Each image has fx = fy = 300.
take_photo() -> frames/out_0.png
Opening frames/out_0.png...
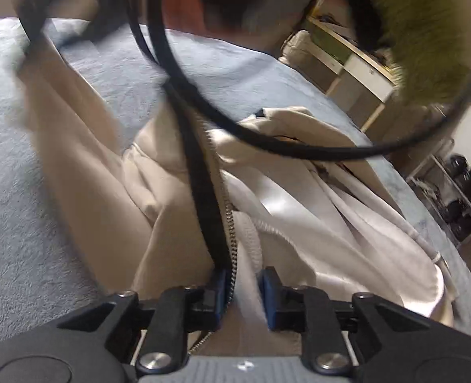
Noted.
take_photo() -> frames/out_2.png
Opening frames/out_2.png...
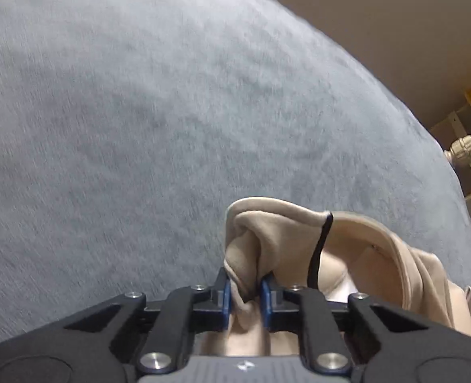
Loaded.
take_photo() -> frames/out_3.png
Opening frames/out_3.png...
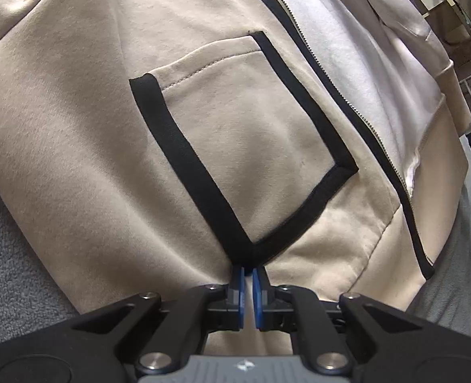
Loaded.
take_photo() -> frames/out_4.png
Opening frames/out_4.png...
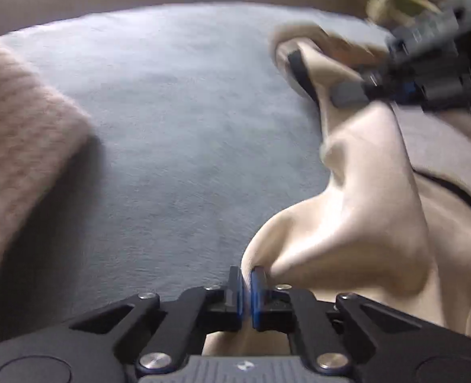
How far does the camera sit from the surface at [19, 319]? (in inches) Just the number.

5.4

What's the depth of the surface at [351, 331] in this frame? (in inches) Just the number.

3.0

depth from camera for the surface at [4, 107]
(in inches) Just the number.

6.5

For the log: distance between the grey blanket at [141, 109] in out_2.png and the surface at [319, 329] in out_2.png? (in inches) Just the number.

6.7

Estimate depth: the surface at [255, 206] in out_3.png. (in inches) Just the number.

6.8

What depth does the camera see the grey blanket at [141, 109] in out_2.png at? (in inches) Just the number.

7.4

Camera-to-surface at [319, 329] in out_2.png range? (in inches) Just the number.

2.8

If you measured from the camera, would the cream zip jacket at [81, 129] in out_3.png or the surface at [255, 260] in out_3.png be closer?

cream zip jacket at [81, 129] in out_3.png

